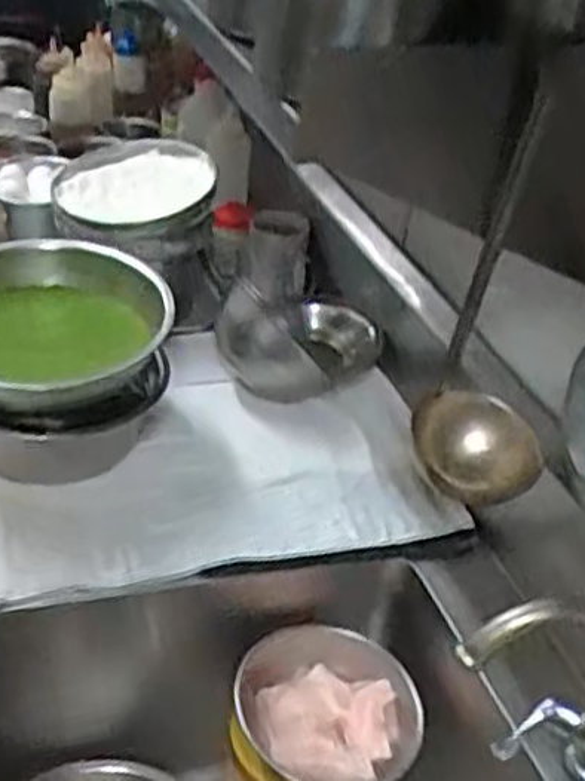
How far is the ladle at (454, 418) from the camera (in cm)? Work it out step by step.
Edge pixels: (539, 74), (530, 487)
True size: about 34.5 cm
Apparent size = sqrt((539 - 530)^2 + (487 - 74)^2) = 413 px
Focal length: about 990 px
Depth = focal length * true size / apparent size = 990 * 34.5 / 413 = 82.7 cm
